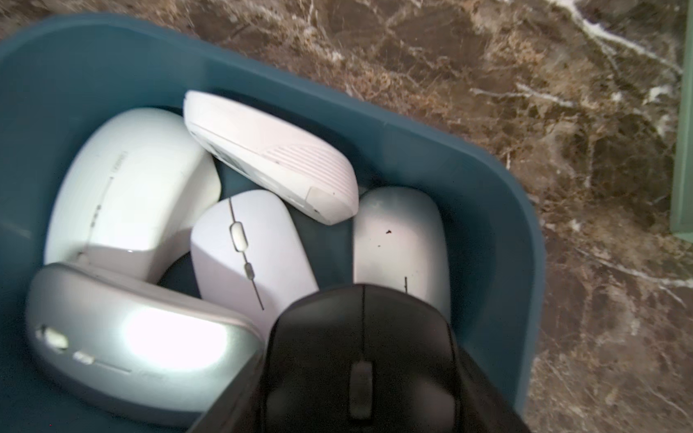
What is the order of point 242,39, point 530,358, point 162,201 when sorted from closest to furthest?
point 530,358 → point 162,201 → point 242,39

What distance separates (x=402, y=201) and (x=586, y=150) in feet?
0.517

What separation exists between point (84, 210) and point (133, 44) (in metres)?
0.078

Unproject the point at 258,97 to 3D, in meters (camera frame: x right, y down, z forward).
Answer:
(-0.042, -0.053, 0.131)

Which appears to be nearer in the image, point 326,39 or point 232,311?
point 232,311

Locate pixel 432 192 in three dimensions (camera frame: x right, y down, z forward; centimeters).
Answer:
(5.3, -1.4, 16.7)

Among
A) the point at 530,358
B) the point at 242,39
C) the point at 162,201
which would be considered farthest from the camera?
the point at 242,39

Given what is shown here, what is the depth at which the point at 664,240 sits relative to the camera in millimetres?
200

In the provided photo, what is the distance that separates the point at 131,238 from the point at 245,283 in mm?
59

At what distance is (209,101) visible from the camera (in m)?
0.125

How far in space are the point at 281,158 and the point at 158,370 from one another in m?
0.100

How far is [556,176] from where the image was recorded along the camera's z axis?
19.7 centimetres

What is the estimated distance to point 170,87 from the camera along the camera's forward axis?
148 mm

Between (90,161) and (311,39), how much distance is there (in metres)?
0.148

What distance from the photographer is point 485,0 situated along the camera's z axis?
208 millimetres

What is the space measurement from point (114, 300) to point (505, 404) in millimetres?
149

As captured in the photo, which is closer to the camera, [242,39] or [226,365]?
[226,365]

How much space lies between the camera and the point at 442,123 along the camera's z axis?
0.637ft

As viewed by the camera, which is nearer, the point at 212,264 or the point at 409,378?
the point at 409,378

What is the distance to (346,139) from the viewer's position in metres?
0.141

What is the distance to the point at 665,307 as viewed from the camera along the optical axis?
0.195m

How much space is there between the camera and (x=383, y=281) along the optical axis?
0.153 m

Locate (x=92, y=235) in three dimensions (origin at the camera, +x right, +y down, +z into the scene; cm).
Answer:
(-12.3, 0.8, 13.8)
